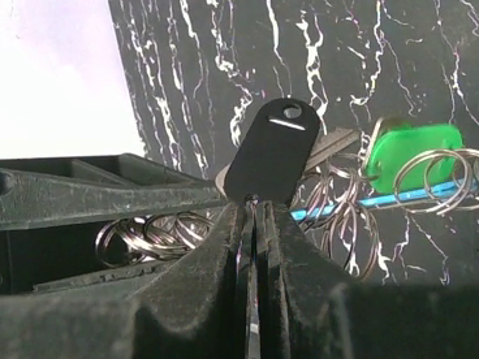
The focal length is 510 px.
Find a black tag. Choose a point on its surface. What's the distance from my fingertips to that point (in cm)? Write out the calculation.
Where the fingertips would meet: at (239, 203), depth ≈ 14.9 cm
Black tag: at (271, 159), depth ≈ 16.0 cm
Ahead = object depth − fingertip depth = 16.0 − 14.9 = 1.1 cm
Right of the fingertips ≈ 0.9 cm
Down from the fingertips ≈ -1.2 cm
Distance = √(ahead² + right² + down²) = √(1.1² + 0.9² + (-1.2)²) = 1.9 cm
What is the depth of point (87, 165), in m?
0.198
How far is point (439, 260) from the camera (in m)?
0.357
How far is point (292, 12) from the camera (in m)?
0.428
